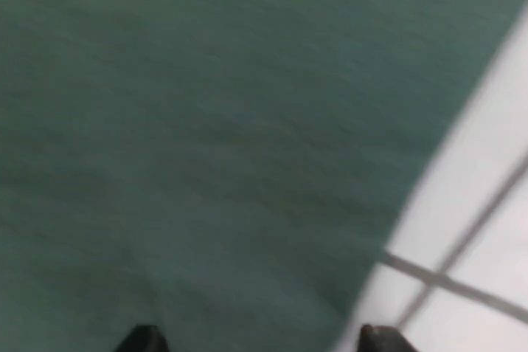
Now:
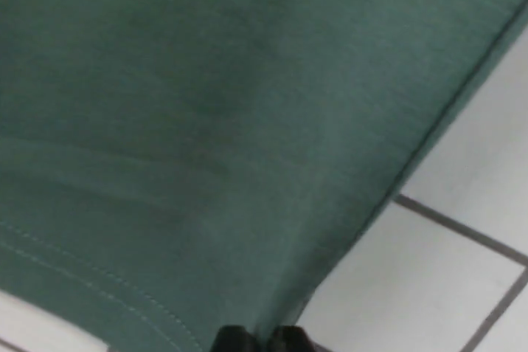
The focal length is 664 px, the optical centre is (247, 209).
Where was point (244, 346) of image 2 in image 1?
on the gripper
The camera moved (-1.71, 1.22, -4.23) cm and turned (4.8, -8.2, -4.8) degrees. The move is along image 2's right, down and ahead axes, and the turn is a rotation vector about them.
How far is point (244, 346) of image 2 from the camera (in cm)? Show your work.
Same point in image 1: it moves with the camera, so can't triangulate
Estimated depth: about 10.5 cm
